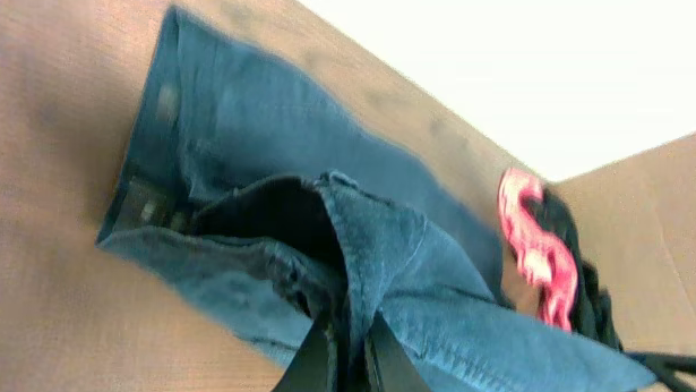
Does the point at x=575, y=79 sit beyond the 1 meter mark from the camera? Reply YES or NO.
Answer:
NO
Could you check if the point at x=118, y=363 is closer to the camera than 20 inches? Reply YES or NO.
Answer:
YES
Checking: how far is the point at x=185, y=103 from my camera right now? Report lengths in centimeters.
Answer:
approx. 29 centimeters
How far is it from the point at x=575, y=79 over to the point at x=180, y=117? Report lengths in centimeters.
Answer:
approx. 63 centimeters
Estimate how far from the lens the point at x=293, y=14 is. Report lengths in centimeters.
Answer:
approx. 43 centimeters
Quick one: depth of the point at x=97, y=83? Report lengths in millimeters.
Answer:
approx. 256 millimeters
